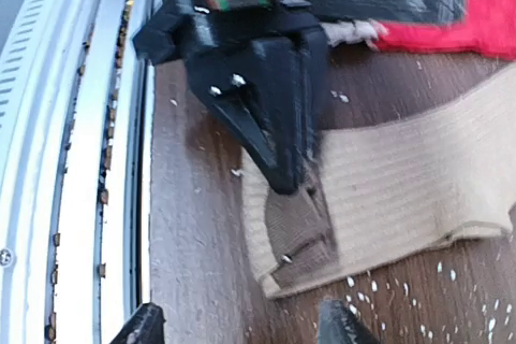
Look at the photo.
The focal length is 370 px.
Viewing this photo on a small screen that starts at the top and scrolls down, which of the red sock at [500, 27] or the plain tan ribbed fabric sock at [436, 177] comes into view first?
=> the red sock
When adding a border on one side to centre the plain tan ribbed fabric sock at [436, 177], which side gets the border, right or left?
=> right
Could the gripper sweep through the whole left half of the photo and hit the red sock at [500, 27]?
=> no
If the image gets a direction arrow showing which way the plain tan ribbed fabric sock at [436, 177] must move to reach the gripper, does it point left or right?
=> left
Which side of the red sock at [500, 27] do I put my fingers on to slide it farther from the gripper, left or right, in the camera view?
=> left
